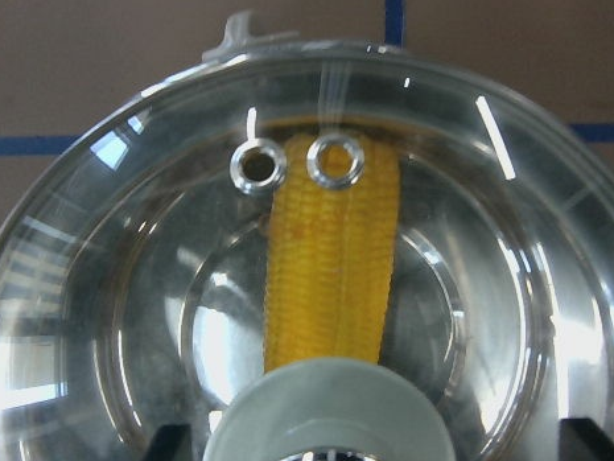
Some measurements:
[request] The spot at pixel (x=552, y=432) and the spot at pixel (x=73, y=48): which of them is farther from the lens?
[reply] The spot at pixel (x=73, y=48)
[request] The spot at pixel (x=452, y=89) and the spot at pixel (x=75, y=131): which of them is farther from the lens?
[reply] The spot at pixel (x=75, y=131)
[request] The spot at pixel (x=353, y=62) and the spot at pixel (x=144, y=321): which of them is farther from the lens?
[reply] The spot at pixel (x=144, y=321)
[request] How far apart, point to point, are the spot at pixel (x=452, y=89) and the spot at pixel (x=202, y=93)?
[reply] 3.1 in
[request] what is distance of the spot at pixel (x=202, y=93) to the camera
[reply] 7.6 in
[request] how far the spot at pixel (x=75, y=131) from the spot at pixel (x=144, y=321)
[reply] 4.5 in
